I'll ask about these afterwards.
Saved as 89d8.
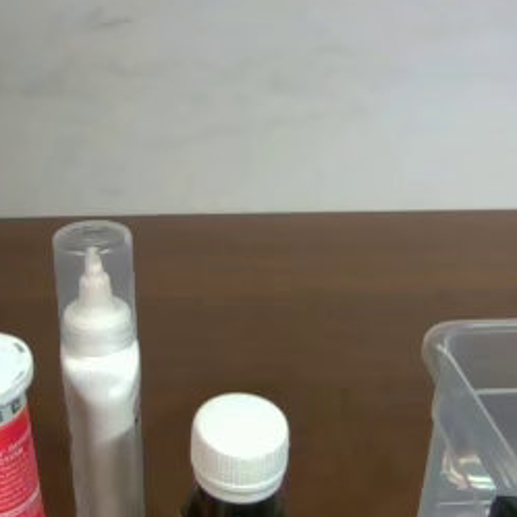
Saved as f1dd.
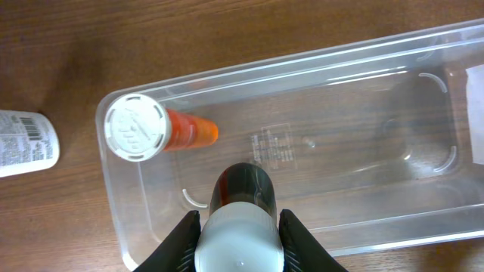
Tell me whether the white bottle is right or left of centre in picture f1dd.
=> left
